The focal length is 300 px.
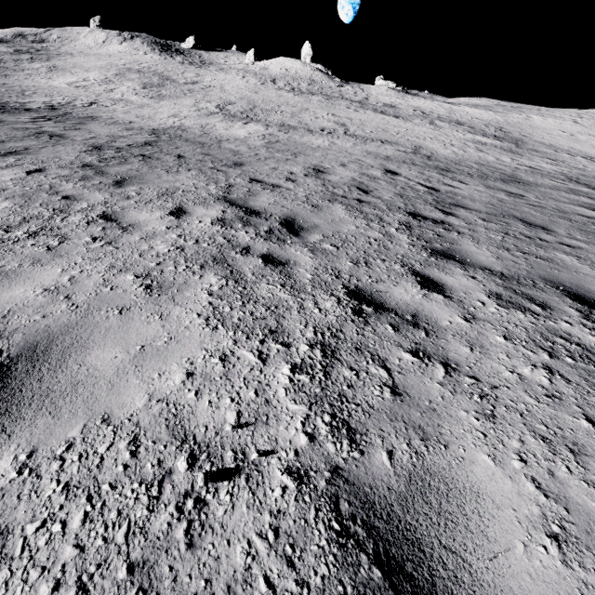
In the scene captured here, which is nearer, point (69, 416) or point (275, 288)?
point (69, 416)

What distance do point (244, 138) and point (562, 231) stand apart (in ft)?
45.1

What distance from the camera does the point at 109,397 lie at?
6.34 ft

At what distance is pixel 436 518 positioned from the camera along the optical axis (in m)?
1.49

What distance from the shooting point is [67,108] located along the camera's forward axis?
60.1 ft

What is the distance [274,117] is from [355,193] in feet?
63.3

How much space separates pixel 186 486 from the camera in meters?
1.53

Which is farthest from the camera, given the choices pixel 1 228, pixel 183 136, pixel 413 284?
pixel 183 136

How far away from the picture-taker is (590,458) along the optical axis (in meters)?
1.83

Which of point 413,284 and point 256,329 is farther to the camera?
point 413,284

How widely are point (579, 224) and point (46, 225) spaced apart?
11.0 m

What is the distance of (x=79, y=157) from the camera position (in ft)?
26.2

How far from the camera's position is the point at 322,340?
2559 mm

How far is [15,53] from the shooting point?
1587 inches

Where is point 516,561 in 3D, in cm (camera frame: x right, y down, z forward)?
(101, 121, 137)

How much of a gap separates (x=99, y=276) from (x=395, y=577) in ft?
11.3

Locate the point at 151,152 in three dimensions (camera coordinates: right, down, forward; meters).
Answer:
(-4.76, -4.70, 9.67)

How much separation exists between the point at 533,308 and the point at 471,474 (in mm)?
2562

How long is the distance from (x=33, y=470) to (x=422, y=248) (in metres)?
4.91

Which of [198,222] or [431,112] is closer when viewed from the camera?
[198,222]

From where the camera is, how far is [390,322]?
2.90m

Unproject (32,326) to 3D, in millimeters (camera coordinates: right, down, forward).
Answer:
(-2164, 239, 2426)

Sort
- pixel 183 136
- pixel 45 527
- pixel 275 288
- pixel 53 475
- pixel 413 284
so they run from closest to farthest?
pixel 45 527 → pixel 53 475 → pixel 275 288 → pixel 413 284 → pixel 183 136
